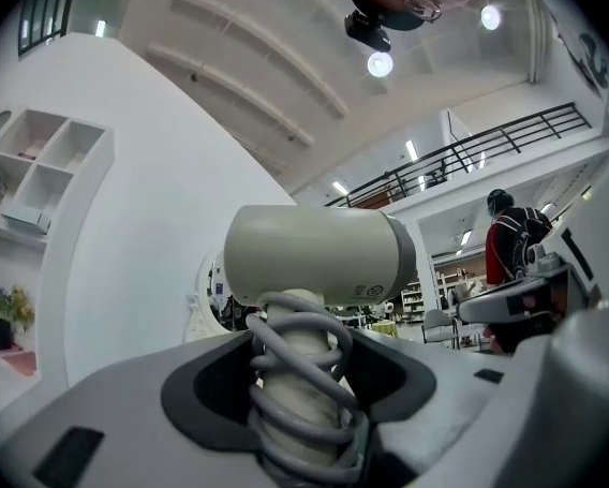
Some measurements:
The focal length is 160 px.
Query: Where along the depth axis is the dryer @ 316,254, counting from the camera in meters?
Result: 0.10 m
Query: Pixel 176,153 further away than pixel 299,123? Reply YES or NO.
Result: NO
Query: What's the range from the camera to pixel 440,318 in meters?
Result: 1.89 m
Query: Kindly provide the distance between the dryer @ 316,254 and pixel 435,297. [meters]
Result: 3.12 m
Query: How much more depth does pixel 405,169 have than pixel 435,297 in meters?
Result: 1.09 m
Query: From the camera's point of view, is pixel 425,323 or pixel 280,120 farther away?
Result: Pixel 280,120
